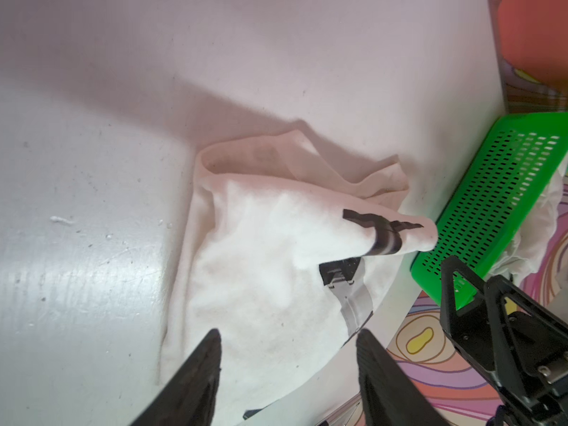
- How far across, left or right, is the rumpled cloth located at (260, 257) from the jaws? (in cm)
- 1.7 cm left, more or less.
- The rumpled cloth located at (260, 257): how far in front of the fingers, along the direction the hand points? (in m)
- 0.066 m forward.
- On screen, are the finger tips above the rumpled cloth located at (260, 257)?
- No.
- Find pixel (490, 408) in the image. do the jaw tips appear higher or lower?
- In the image, the jaw tips appear higher than pixel (490, 408).
